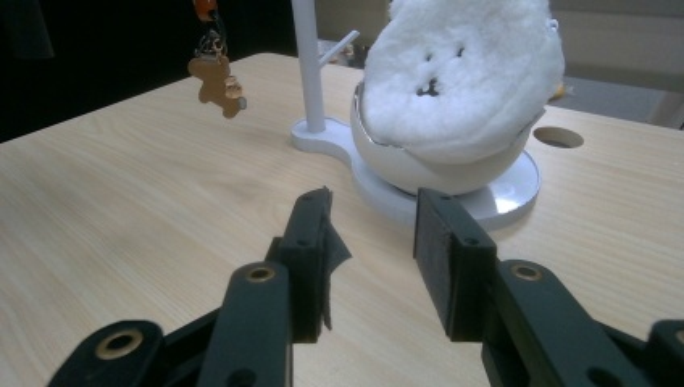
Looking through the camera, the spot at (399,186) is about 27 cm away.
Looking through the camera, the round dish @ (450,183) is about 24 cm away.
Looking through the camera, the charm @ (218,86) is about 30 cm away.
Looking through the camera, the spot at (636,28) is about 124 cm away.
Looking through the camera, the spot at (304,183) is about 33 cm away.
